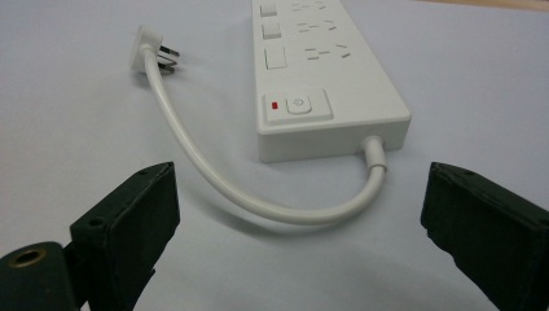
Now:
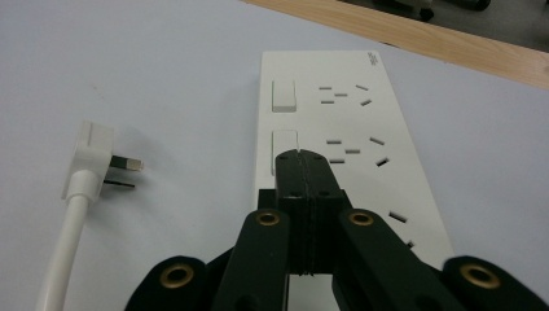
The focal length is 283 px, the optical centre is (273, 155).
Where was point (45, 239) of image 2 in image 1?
[121, 98]
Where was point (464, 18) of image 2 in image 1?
hidden
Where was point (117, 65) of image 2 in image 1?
[147, 22]
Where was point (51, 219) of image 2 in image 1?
[121, 90]
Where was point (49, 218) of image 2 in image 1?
[120, 90]
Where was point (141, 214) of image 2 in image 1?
[181, 82]
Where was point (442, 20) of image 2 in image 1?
hidden
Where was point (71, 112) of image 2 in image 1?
[120, 46]
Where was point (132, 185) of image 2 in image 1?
[172, 70]
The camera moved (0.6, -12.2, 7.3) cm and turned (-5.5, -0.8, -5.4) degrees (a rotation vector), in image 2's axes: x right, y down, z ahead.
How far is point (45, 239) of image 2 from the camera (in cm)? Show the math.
Match in image 1: (121, 98)
Lens distortion: small
Corrected for the turn = (121, 98) rotated by (5.5, 0.8, 5.4) degrees = (129, 55)
Shift in y = 55 − 239 = -184 px
Pixels from centre = 55 − 155 = -100 px
Depth = (focal length × move down − pixels from centre × move ahead) ÷ shift = (283 × (-12.2) − (-100) × 7.3) ÷ (-184) = (-3452.6 − (-730)) ÷ (-184) = -2722.6 ÷ (-184) = 14.8 cm
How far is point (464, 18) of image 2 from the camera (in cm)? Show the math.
Match in image 1: hidden, so can't triangulate
Estimated depth ≈ 150.4 cm
